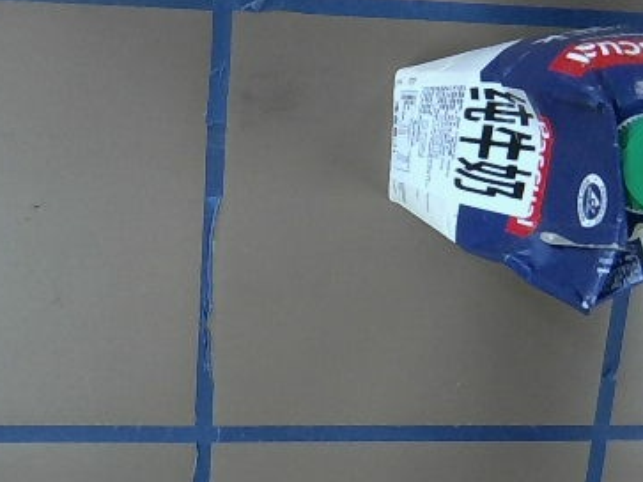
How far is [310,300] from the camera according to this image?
461 millimetres

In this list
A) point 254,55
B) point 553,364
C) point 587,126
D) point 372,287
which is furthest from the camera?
point 553,364

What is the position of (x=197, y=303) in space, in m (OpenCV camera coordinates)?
(-0.068, 0.035, 0.450)

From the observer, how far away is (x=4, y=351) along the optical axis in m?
0.438

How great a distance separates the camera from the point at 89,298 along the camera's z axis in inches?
17.30

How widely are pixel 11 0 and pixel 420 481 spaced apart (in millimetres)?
352

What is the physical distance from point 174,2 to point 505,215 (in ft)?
0.663

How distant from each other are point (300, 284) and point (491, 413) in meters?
0.141

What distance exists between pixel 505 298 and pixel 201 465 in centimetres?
19.9

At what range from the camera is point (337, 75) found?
1.422ft

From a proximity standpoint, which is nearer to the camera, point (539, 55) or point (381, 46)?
point (539, 55)

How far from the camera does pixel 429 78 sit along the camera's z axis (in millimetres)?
393

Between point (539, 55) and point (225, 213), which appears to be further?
point (225, 213)

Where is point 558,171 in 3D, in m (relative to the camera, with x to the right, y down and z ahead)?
(0.084, -0.025, 0.298)

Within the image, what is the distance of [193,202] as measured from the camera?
43.7cm

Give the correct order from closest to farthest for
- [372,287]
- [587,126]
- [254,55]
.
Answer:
[587,126], [254,55], [372,287]

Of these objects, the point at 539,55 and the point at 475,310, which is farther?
the point at 475,310

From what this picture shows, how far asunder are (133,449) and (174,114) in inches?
7.53

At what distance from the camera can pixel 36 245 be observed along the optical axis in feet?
1.404

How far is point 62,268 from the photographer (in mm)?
433

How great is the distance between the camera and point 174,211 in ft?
1.431

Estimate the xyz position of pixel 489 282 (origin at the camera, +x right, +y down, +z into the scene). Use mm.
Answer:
(95, 24, 476)

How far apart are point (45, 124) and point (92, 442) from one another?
18.0 cm
